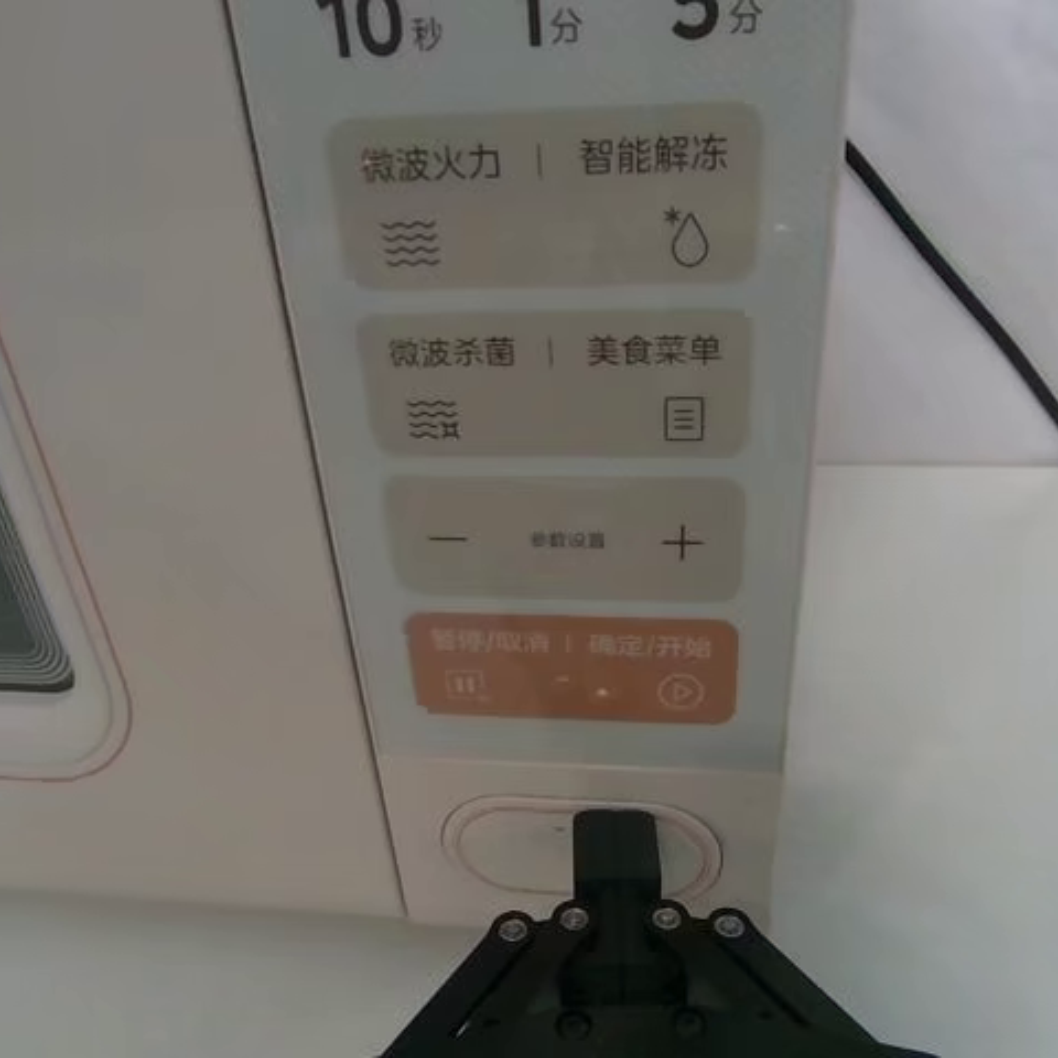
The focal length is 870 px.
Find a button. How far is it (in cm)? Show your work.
Position in the image: (479, 538)
Edge pixels: (391, 540), (741, 540)
Apparent span = 741 - 391 = 350 px
Real span ≈ 5.7 cm
Depth = focal length · real span / apparent span = 870 · 5.7 / 350 = 14.2 cm
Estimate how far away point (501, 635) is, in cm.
15.0
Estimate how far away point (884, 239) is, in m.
0.38
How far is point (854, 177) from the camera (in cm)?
36.8
